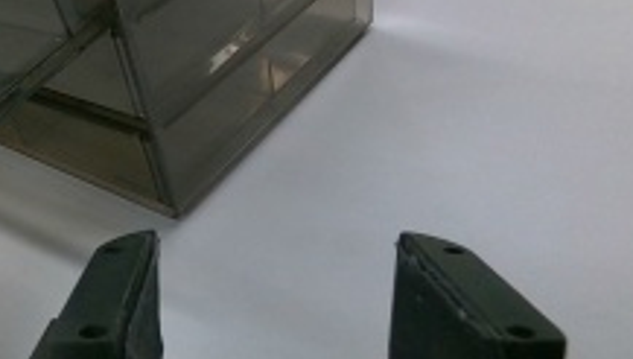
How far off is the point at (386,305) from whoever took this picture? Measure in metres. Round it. 0.18 metres.
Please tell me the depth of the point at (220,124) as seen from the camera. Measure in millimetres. About 210 millimetres.
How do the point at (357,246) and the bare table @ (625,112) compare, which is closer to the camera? Looks like the point at (357,246).
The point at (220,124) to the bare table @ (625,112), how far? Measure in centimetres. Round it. My estimate is 13 centimetres.
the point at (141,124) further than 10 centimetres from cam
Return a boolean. true
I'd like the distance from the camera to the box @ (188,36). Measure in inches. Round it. I'd say 7 inches.
